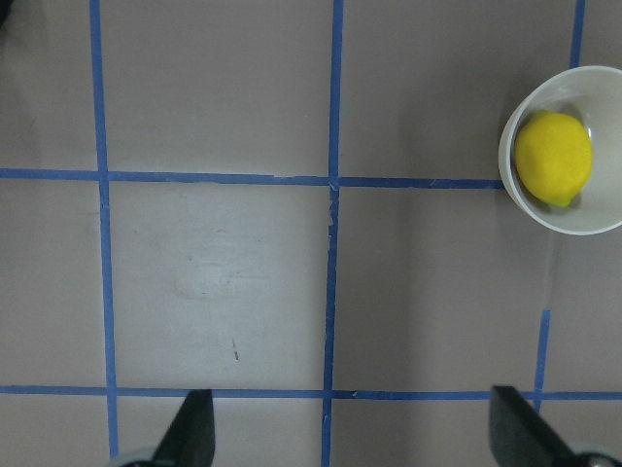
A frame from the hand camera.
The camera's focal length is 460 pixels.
The bowl at column 593, row 219 lies at roughly 44.6 centimetres from the camera.
The depth of pixel column 181, row 37 is 44.3 centimetres.
Looking through the camera, pixel column 555, row 125 is about 42.4 centimetres away.
Of pixel column 8, row 326 and pixel column 576, row 159, the one nearer the lens is pixel column 576, row 159.
The depth of pixel column 81, row 304 is 49.2 centimetres.
